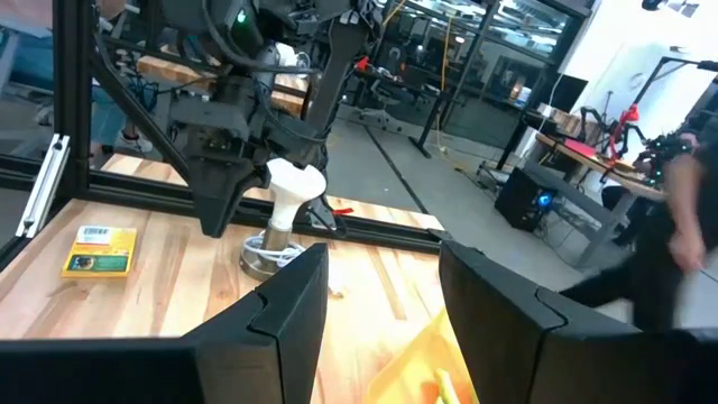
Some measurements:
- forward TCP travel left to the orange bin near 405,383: 26.4 cm.
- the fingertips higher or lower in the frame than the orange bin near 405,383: Higher.
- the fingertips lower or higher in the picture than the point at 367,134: Lower.
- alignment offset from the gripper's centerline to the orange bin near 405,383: 5.3 cm to the right / 33.4 cm down.
